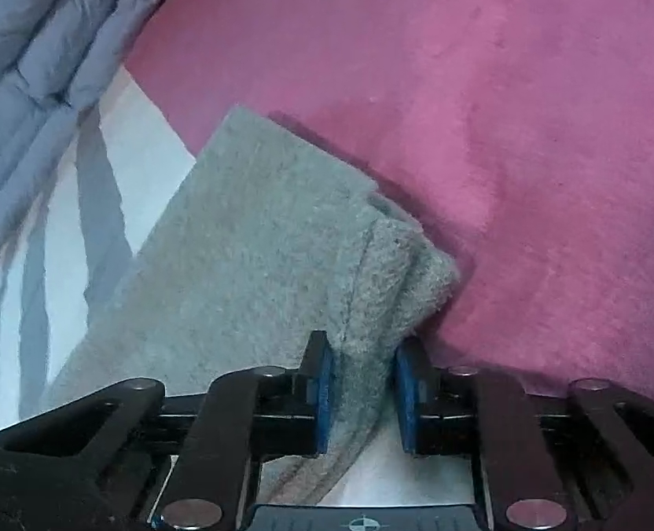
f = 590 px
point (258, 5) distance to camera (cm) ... 38.5
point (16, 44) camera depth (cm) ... 72.1
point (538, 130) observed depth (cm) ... 14.0
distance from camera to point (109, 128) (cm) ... 53.0
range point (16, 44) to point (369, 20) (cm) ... 70.0
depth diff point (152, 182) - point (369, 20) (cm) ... 10.2
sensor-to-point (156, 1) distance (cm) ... 76.4
